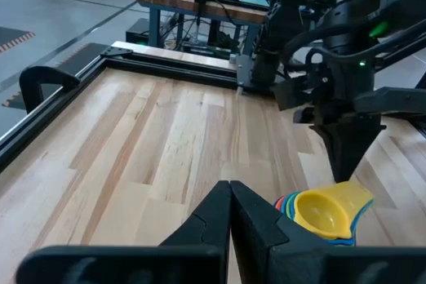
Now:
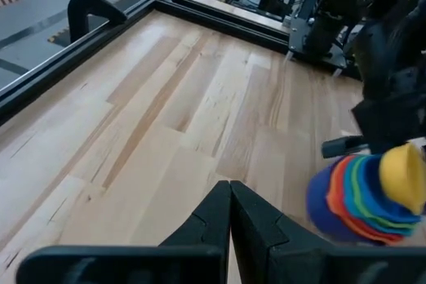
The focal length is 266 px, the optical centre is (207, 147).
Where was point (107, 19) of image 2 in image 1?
[60, 86]
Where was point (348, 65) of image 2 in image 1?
[294, 90]
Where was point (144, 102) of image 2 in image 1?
[107, 161]
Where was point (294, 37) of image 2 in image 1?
[241, 73]
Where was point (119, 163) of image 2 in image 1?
[90, 229]
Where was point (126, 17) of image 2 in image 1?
[79, 81]
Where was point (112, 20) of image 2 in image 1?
[65, 86]
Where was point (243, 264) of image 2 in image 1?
on the gripper
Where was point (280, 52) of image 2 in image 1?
[231, 89]
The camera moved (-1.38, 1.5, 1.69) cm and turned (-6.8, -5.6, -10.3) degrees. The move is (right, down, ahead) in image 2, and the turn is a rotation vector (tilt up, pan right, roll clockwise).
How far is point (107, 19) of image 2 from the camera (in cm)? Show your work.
In image 1: (60, 86)
Lens distortion: small
Without the rotation = (60, 86) rotated by (6.8, 5.6, 10.3) degrees = (103, 32)
Disparity in y = 32 − 19 = 13 px
Pixels from centre = 32 − 147 = -115 px
Depth = (focal length × move down − pixels from centre × move ahead) ÷ disparity = (266 × 1.5 − (-115) × 1.69) ÷ 13 = (399 − (-194.35)) ÷ 13 = 593.35 ÷ 13 = 45.6 cm
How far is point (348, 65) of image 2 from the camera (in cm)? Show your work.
In image 1: (294, 90)
Lens distortion: small
Without the rotation = (294, 90) rotated by (6.8, 5.6, 10.3) degrees = (339, 73)
Disparity in x = 339 − 348 = -9 px, too small to triangulate
Depth ≈ 55.0 cm
